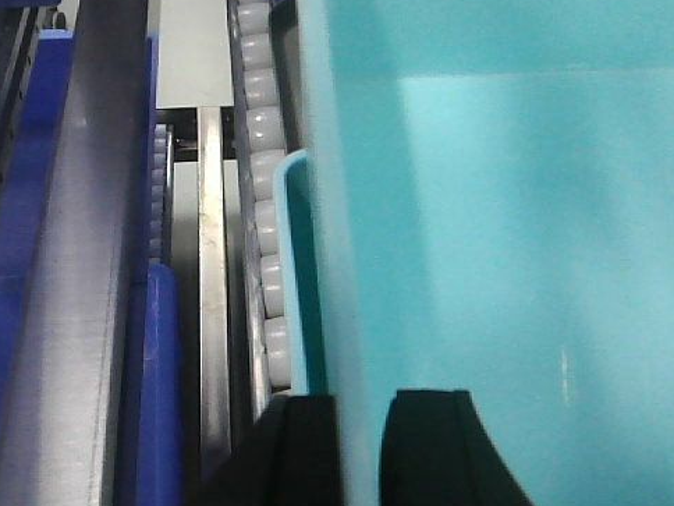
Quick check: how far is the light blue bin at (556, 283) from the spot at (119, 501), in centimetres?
I'd say 18.7 cm.
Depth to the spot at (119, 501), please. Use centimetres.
Estimated at 27.6 cm.
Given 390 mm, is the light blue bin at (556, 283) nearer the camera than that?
Yes
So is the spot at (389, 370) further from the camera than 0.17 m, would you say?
Yes
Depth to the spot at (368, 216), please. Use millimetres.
Close to 218 mm.
